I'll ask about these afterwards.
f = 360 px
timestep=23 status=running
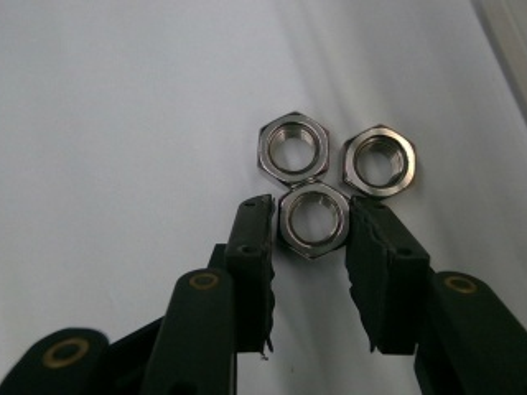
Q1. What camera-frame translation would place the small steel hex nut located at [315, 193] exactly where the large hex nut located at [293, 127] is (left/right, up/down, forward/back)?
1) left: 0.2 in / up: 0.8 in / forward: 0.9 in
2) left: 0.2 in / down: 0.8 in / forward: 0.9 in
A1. 1) left: 0.2 in / up: 0.8 in / forward: 0.9 in

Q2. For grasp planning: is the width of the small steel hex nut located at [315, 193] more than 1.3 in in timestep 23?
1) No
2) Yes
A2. 1) No

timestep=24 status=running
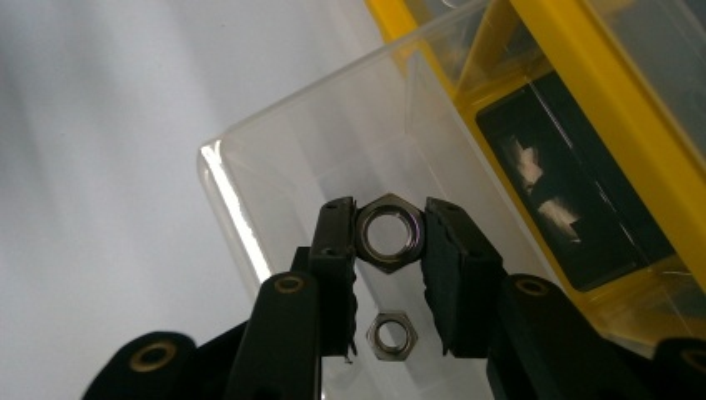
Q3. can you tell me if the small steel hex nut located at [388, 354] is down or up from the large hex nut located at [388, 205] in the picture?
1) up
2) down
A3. 2) down

